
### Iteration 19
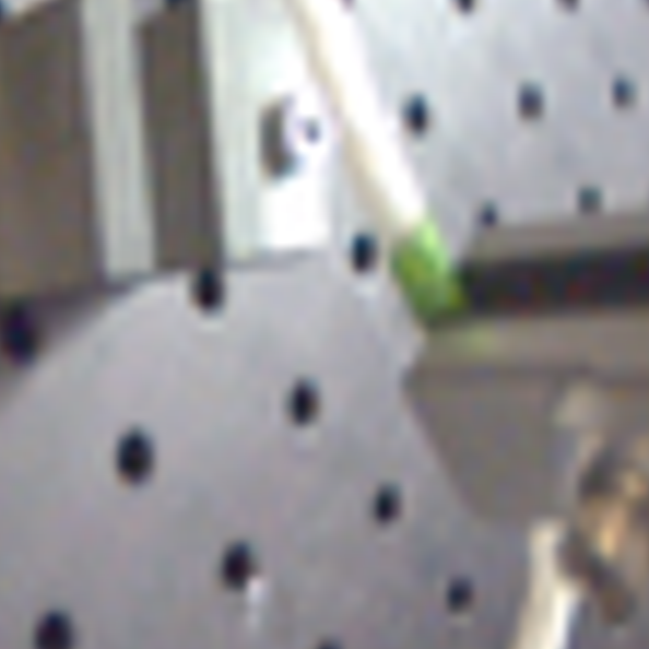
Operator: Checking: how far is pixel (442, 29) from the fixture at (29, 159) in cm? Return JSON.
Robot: {"value_cm": 9.9}
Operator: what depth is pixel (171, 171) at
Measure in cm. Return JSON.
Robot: {"value_cm": 17.0}

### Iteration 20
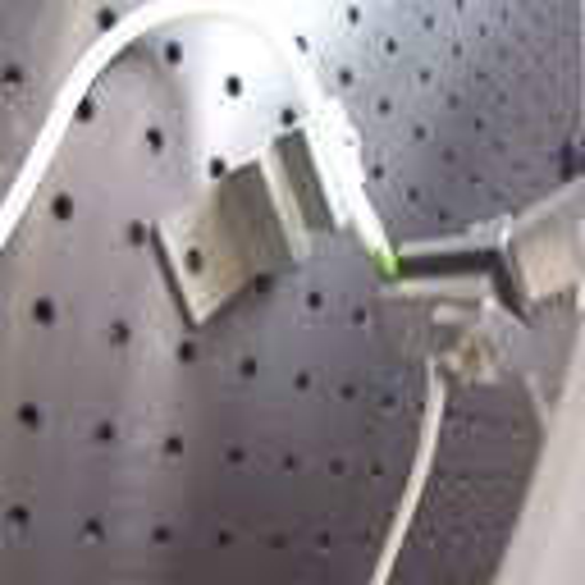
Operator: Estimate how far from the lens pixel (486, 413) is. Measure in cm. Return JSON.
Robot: {"value_cm": 26.1}
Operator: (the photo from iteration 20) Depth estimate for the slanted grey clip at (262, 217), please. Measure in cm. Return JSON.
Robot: {"value_cm": 15.0}
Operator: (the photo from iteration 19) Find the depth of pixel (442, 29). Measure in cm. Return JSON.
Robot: {"value_cm": 23.4}
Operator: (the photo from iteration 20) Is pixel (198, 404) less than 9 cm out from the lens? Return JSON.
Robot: {"value": false}
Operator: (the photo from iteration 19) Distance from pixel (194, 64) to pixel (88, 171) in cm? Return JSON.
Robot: {"value_cm": 2.2}
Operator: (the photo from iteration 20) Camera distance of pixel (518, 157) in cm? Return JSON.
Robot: {"value_cm": 27.9}
